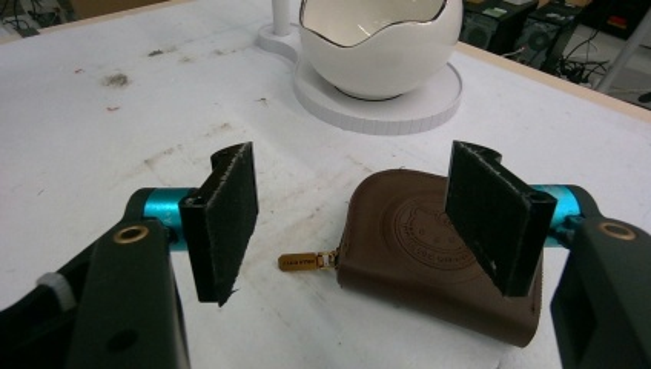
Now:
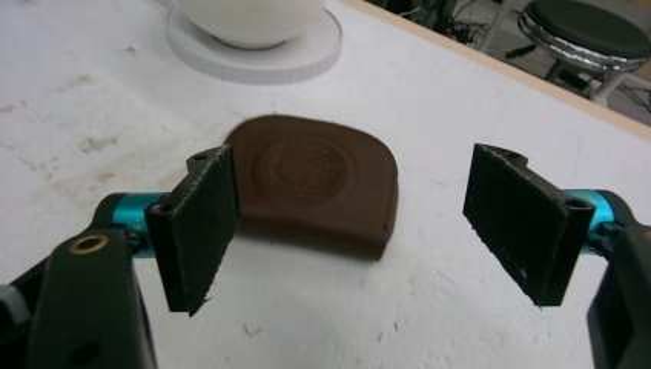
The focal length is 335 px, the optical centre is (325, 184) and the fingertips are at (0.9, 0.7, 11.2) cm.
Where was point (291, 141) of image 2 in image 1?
[419, 198]
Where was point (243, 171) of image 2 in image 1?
[372, 228]
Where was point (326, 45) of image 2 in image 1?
[446, 96]
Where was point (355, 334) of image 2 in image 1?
out of view
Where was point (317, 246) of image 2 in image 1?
[448, 318]
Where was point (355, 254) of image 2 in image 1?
[494, 334]
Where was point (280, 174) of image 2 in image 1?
[411, 234]
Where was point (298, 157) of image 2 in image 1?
[429, 217]
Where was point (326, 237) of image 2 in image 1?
[462, 311]
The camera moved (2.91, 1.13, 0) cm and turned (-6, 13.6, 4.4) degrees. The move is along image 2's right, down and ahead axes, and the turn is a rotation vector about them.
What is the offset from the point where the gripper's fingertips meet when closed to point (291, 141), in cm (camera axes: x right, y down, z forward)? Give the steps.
Match in image 1: (419, 198)
Lens distortion: small
Without the rotation = (419, 198) rotated by (6, -13.6, -4.4) degrees = (337, 159)
Shift in x = 337 - 291 = 46 px
Pixels from centre = 337 - 325 = 12 px
Depth = (focal length * move right - pixels from centre * move ahead) / shift = (335 * 2.91 - 12 * 0) / 46 = (974.85 - 0) / 46 = 974.85 / 46 = 21.2 cm
Right of the camera = (x - centre x) * depth / focal length = (291 - 325) * 21.2 / 335 = -2.2 cm
Down from the camera = (y - centre y) * depth / focal length = (141 - 184) * 21.2 / 335 = -2.7 cm
Offset = (right, down, depth) - fingertips = (-2.2, -2.7, 21.2) - (0.9, 0.7, 11.2) = (-3.1, -3.4, 10.0) cm
Would closing now pinch that exact spot? no
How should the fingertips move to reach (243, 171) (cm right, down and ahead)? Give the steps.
Match in image 1: (372, 228)
Lens distortion: small
Without the rotation = (372, 228) rotated by (6, -13.6, -4.4) degrees = (294, 192)
Shift in x = 294 - 243 = 51 px
Pixels from centre = 294 - 325 = -31 px
Depth = (focal length * move right - pixels from centre * move ahead) / shift = (335 * 2.91 - (-31) * 0) / 51 = (974.85 - 0) / 51 = 974.85 / 51 = 19.1 cm
Right of the camera = (x - centre x) * depth / focal length = (243 - 325) * 19.1 / 335 = -4.7 cm
Down from the camera = (y - centre y) * depth / focal length = (171 - 184) * 19.1 / 335 = -0.7 cm
Offset = (right, down, depth) - fingertips = (-4.7, -0.7, 19.1) - (0.9, 0.7, 11.2) = (-5.6, -1.4, 7.9) cm
Would closing now pinch that exact spot? no
